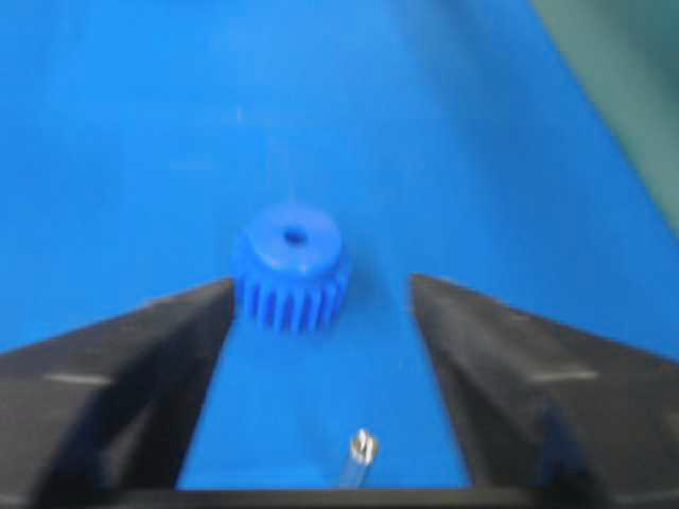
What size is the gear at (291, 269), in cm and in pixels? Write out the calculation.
True size ≈ 6.8 cm
Opposite edges: (291, 204), (291, 329)
Size in the image = 329 − 204 = 125 px
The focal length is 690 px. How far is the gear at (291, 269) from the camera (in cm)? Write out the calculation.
Distance from the camera = focal length × true size ÷ size in the image = 690 × 6.8 ÷ 125 = 37.5 cm
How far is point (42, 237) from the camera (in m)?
0.385
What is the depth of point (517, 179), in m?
0.484
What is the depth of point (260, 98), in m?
0.507
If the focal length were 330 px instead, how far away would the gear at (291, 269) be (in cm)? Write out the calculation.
Distance from the camera = focal length × true size ÷ size in the image = 330 × 6.8 ÷ 125 = 18.0 cm
